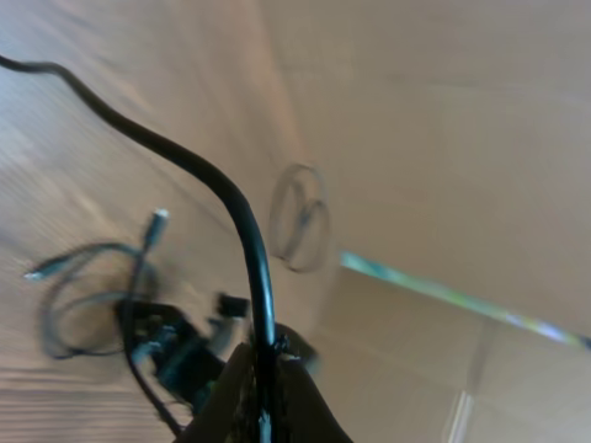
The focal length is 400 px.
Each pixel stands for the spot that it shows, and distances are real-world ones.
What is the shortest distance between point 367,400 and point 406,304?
0.948 ft

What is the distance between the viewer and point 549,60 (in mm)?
473

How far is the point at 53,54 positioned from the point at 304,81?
1.368 feet

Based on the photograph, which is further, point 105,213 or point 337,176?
point 337,176

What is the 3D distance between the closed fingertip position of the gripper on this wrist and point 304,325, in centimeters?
104.7

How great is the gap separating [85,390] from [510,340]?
1.014 metres

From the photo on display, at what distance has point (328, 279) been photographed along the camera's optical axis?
1.181 m

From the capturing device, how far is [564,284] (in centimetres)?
85.8

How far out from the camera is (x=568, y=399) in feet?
3.192

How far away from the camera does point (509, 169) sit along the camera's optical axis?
646 millimetres

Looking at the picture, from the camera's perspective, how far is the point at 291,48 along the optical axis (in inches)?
24.45

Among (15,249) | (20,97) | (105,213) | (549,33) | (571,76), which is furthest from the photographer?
(571,76)

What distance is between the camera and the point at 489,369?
3.413ft

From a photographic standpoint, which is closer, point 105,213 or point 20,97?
point 20,97

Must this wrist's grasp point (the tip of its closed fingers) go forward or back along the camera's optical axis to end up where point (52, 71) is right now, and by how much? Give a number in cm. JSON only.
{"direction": "forward", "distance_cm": 23.7}

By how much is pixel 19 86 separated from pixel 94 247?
17.7 centimetres

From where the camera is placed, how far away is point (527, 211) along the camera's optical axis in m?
0.711

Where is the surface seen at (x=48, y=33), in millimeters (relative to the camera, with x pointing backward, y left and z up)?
(-321, 208, 158)

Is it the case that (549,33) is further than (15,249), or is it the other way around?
(549,33)

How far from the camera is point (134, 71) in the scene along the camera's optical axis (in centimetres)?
40.8

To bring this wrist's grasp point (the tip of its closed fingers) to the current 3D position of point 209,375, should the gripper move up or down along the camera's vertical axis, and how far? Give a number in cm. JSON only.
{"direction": "down", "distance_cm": 13.0}

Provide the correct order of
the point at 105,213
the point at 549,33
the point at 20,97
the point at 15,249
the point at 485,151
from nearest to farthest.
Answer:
the point at 20,97, the point at 15,249, the point at 105,213, the point at 549,33, the point at 485,151

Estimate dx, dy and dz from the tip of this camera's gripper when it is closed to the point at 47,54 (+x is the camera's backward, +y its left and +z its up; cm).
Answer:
(-23.1, 20.4, 17.6)

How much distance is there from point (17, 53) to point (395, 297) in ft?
3.559

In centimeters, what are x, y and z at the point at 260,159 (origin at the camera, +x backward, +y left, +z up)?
(-67.5, 6.0, 10.5)

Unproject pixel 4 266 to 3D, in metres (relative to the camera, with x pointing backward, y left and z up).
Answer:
(-0.339, 0.260, -0.040)

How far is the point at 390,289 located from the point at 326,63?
2.536ft
